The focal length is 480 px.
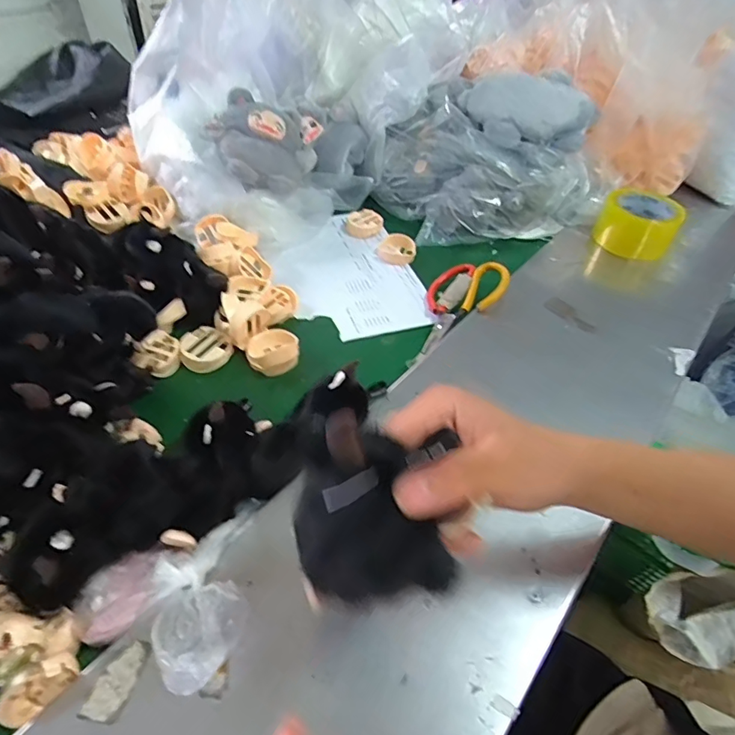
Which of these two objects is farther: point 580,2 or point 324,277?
point 580,2

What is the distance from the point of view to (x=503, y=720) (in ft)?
1.054

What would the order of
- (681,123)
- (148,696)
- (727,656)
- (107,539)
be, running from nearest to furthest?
1. (148,696)
2. (107,539)
3. (727,656)
4. (681,123)

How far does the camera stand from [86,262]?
1.769ft

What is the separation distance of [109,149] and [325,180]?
33.7cm

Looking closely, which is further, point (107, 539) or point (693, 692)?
point (693, 692)

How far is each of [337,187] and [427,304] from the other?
0.932 ft

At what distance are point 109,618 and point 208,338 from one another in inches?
12.01

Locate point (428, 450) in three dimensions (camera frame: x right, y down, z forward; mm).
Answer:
(29, 39, 227)

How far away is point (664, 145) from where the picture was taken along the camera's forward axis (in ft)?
2.449

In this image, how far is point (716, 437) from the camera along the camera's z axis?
0.620 m

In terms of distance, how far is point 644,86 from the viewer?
0.704 m

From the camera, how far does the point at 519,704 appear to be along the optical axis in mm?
328

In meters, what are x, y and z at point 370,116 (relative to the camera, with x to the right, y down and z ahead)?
(0.005, -0.402, 0.771)

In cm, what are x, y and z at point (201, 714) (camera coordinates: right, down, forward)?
(-10.9, 22.9, 31.7)

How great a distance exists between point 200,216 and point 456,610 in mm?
623

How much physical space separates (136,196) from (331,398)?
1.706 feet

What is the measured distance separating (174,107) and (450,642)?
796 millimetres

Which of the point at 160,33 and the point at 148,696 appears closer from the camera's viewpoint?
the point at 148,696

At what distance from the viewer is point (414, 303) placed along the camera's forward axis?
659 mm

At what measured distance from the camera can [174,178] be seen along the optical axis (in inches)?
28.06

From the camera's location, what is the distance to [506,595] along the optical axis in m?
0.376

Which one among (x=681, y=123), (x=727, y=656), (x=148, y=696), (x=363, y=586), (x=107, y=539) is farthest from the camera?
(x=681, y=123)
